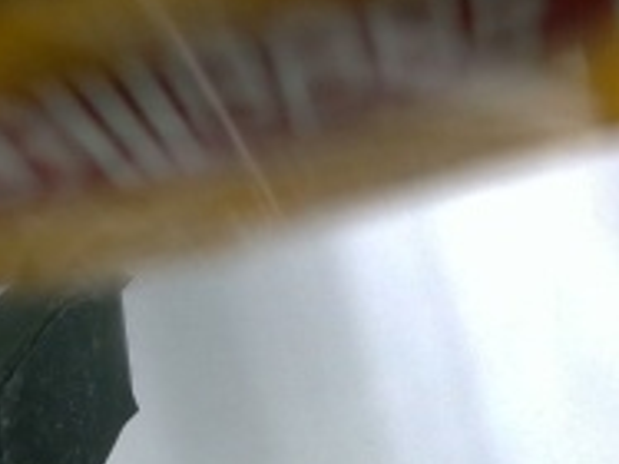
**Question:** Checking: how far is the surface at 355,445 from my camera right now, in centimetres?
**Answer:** 22.1cm

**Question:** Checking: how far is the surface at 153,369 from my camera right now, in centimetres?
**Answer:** 22.6cm

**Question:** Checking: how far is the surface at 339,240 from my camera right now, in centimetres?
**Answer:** 21.9cm

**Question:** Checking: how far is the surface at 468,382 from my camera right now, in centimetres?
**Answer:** 21.7cm

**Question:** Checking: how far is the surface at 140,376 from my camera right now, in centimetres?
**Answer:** 22.6cm

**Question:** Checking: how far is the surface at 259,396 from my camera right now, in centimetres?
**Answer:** 22.3cm

